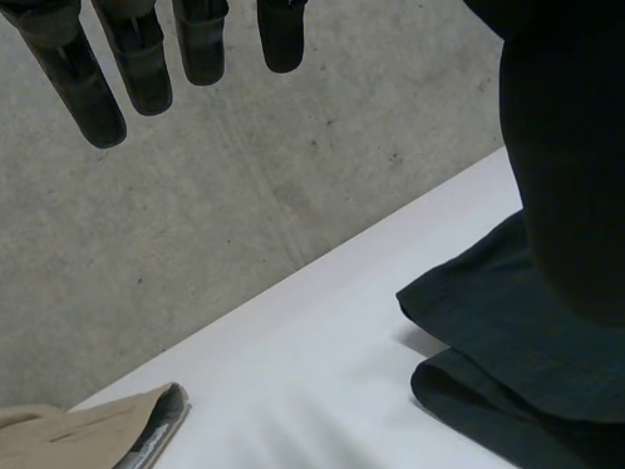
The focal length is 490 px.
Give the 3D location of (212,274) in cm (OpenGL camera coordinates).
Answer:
(-13.9, -5.5, -68.0)

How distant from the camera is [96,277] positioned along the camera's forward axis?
624 mm

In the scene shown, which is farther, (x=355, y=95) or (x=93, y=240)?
(x=355, y=95)

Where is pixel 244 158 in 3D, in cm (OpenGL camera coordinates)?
(-9.6, 10.5, -69.0)

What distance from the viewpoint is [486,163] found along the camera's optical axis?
79.9cm

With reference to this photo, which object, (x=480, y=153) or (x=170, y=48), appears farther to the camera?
(x=480, y=153)

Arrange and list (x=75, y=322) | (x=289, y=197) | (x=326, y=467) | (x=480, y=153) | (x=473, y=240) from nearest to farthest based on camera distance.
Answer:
1. (x=326, y=467)
2. (x=473, y=240)
3. (x=75, y=322)
4. (x=289, y=197)
5. (x=480, y=153)

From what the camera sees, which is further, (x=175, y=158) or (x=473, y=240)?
(x=175, y=158)

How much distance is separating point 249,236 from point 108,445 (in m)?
0.358

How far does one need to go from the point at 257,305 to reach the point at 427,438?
41.5 cm

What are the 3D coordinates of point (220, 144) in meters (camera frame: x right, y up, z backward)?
(-0.126, 0.122, -0.677)

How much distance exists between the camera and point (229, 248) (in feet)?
2.257

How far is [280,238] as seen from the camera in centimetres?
71.5

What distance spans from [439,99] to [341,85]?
0.172 meters

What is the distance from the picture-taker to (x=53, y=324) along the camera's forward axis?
1.993 feet

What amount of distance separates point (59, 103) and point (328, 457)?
53.6 centimetres

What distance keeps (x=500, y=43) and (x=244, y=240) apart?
546 millimetres

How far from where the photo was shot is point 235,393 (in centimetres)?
42.6

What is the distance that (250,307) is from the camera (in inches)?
26.06

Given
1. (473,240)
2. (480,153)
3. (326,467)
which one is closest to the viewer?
(326,467)

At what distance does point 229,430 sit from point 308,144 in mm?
456

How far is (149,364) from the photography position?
63.7cm

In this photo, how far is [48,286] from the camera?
604 millimetres
